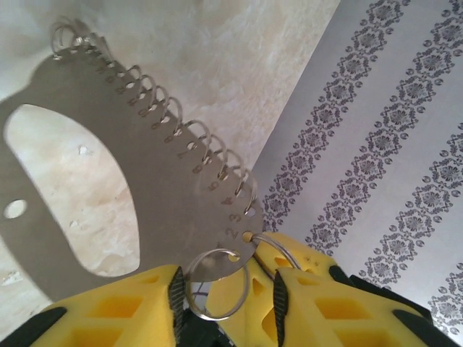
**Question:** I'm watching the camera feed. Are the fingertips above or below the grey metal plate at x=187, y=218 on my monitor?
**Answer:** The fingertips appear below the grey metal plate at x=187, y=218 in the frame.

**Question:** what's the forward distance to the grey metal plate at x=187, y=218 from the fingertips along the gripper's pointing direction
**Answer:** Roughly 0.029m ahead of the tips.

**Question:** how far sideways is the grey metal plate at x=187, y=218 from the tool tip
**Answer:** Close to 0.017m to the left.

